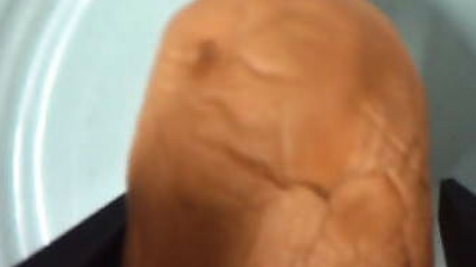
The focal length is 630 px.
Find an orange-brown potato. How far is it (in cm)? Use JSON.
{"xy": [279, 248], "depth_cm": 8.4}
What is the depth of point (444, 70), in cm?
13.1
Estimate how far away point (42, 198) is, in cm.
14.7
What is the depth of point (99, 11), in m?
0.145
